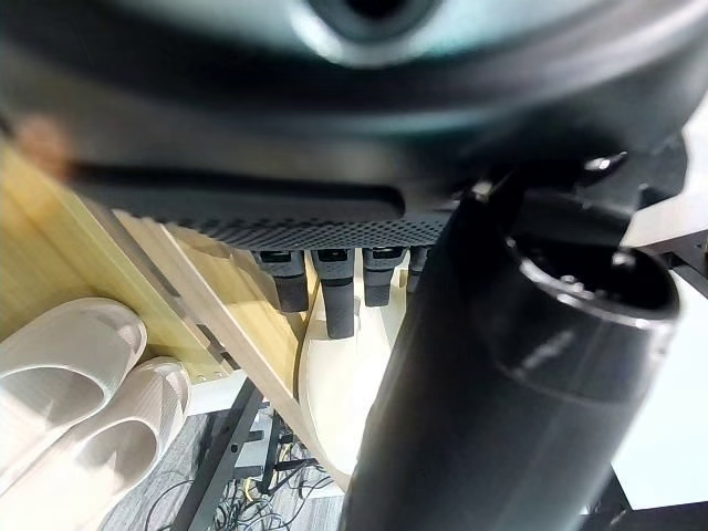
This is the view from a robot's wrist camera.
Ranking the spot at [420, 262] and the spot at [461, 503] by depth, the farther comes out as the spot at [420, 262].
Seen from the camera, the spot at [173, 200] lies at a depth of 62 millimetres.
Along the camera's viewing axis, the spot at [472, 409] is 59 millimetres out.
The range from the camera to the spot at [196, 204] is 64 millimetres.
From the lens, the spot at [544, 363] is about 52 millimetres away.
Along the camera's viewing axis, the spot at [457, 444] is 63 millimetres out.
